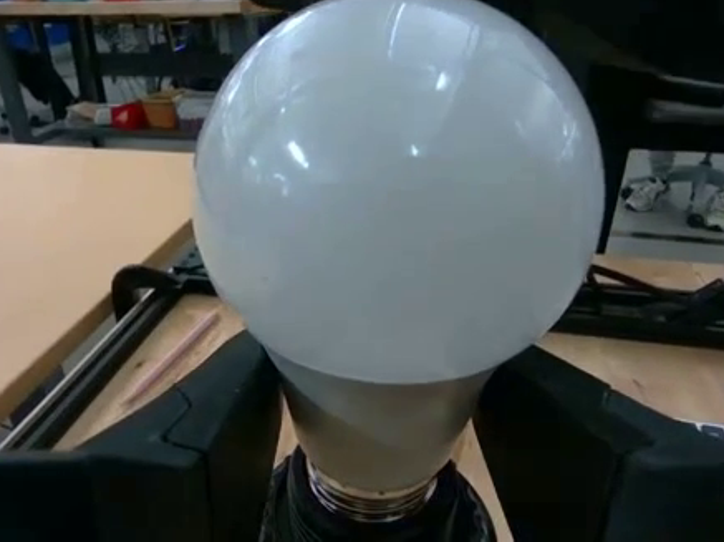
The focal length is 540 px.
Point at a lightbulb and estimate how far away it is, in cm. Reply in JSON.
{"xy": [396, 194], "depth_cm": 6.3}
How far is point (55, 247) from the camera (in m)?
0.683
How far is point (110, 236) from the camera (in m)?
0.712
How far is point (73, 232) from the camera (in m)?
0.725
